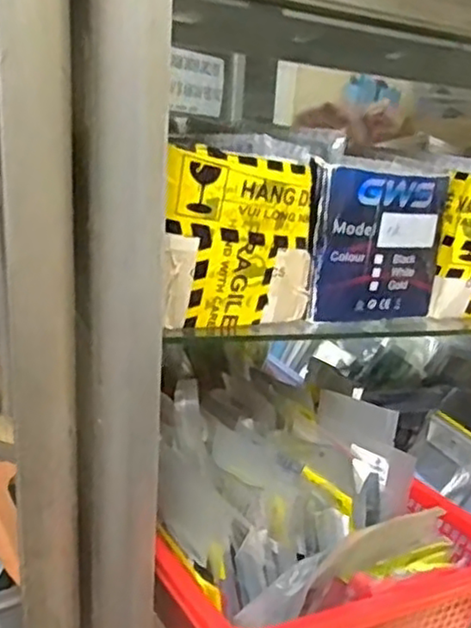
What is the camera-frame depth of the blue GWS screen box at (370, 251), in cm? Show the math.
Opposite edges: (363, 164), (362, 321)
True span parallel to the image plane ≈ 9.6 cm
Span in pixels = √((363 - 362)² + (321 - 164)²) = 157 px
Focal length ≈ 670 px
Depth = focal length · true span / span in pixels = 670 · 9.6 / 157 = 41.0 cm
